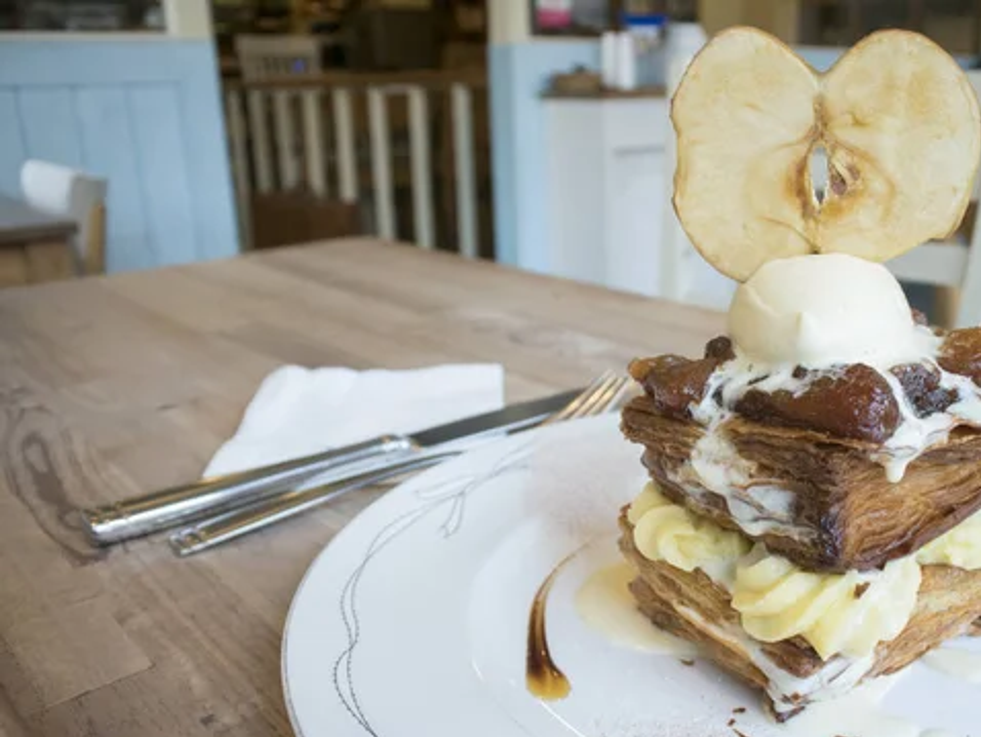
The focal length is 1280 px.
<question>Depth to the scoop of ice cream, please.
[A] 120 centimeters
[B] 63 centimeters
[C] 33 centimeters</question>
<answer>C</answer>
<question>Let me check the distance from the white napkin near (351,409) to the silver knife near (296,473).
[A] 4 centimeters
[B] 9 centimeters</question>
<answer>B</answer>
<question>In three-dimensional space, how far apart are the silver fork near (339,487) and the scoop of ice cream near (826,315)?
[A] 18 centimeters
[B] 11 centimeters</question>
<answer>A</answer>
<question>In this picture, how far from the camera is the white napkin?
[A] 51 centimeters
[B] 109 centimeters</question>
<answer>A</answer>
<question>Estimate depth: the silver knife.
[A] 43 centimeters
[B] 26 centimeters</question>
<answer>A</answer>
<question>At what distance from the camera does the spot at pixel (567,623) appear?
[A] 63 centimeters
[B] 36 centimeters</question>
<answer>B</answer>
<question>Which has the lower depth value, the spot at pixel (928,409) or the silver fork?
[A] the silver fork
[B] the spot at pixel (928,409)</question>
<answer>B</answer>
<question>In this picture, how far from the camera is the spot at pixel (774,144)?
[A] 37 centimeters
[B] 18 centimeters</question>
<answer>A</answer>
